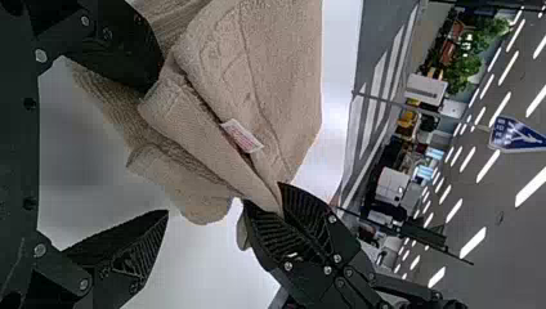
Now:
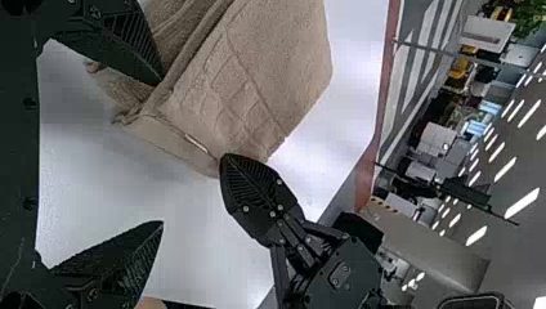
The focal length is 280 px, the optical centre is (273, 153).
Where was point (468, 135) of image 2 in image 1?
[418, 179]
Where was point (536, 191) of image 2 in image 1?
[483, 230]
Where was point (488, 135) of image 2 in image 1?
[436, 179]
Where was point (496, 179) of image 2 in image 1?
[447, 220]
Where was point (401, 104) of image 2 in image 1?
[358, 150]
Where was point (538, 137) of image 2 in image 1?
[478, 180]
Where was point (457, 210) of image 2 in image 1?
[416, 252]
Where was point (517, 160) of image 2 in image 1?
[463, 201]
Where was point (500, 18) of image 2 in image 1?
[435, 77]
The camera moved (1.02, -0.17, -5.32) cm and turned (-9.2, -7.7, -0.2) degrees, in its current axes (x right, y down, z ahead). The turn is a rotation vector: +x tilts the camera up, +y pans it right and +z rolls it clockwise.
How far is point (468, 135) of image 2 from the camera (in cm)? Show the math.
In image 1: (418, 179)
Lens distortion: small
With the camera's turn undone = (418, 179) rotated by (9.2, 7.7, 0.2) degrees = (469, 135)
Parallax in x = 469 − 468 = 1 px, too small to triangulate
Estimated depth ≈ 846.9 cm
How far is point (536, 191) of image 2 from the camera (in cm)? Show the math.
In image 1: (483, 230)
Lens distortion: small
With the camera's turn undone = (483, 230) rotated by (9.2, 7.7, 0.2) degrees = (540, 190)
Parallax in x = 540 − 536 = 4 px, too small to triangulate
Estimated depth ≈ 471.4 cm
